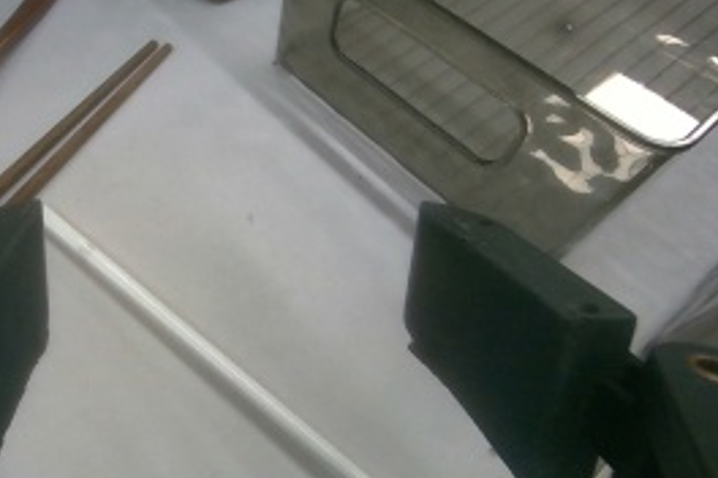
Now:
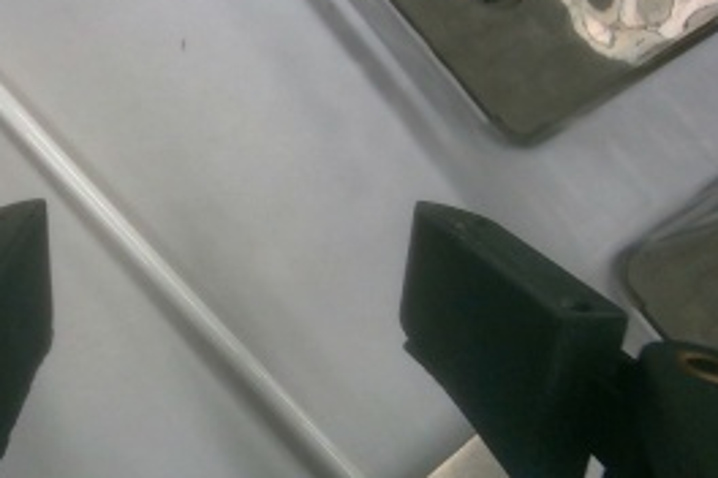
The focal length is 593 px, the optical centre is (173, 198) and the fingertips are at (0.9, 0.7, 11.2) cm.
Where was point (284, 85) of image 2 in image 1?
[336, 242]
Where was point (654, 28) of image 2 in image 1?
[609, 174]
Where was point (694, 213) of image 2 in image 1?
[692, 307]
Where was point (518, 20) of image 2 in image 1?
[509, 175]
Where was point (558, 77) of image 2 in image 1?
[551, 213]
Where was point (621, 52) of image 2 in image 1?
[592, 192]
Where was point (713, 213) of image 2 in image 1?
[706, 304]
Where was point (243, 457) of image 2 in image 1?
out of view
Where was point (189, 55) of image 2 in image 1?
[256, 226]
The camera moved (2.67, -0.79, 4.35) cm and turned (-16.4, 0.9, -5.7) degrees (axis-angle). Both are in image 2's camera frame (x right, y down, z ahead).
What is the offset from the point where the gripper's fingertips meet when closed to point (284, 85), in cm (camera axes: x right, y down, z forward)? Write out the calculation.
Match in image 1: (336, 242)
Lens distortion: small
With the camera's turn undone = (336, 242) rotated by (16.4, -0.9, 5.7) degrees = (332, 87)
Disparity in x = 332 - 284 = 48 px
Pixels from centre = 332 - 173 = 159 px
Depth = (focal length · move right - pixels from centre · move ahead) / disparity = (593 · 2.67 - 159 · 4.35) / 48 = (1583.31 - 691.65) / 48 = 891.66 / 48 = 18.6 cm
Right of the camera = (x - centre x) · depth / focal length = (284 - 173) · 18.6 / 593 = 3.5 cm
Down from the camera = (y - centre y) · depth / focal length = (85 - 198) · 18.6 / 593 = -3.5 cm
Offset = (right, down, depth) - fingertips = (3.5, -3.5, 18.6) - (0.9, 0.7, 11.2) = (2.6, -4.2, 7.4) cm
Would the fingertips close on that exact spot? no
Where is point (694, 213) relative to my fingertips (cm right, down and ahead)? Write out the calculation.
Match in image 1: (692, 307)
Lens distortion: small
With the camera's turn undone = (692, 307) rotated by (16.4, -0.9, 5.7) degrees = (660, 185)
Disparity in x = 660 - 694 = -34 px
Pixels from centre = 660 - 173 = 487 px
Depth = (focal length · move right - pixels from centre · move ahead) / disparity = (593 · 2.67 - 487 · 4.35) / (-34) = (1583.31 - 2118.45) / (-34) = -535.14 / (-34) = 15.7 cm
Right of the camera = (x - centre x) · depth / focal length = (694 - 173) · 15.7 / 593 = 13.8 cm
Down from the camera = (y - centre y) · depth / focal length = (213 - 198) · 15.7 / 593 = 0.4 cm
Offset = (right, down, depth) - fingertips = (13.8, 0.4, 15.7) - (0.9, 0.7, 11.2) = (12.9, -0.3, 4.5) cm
Would the fingertips close on that exact spot? no
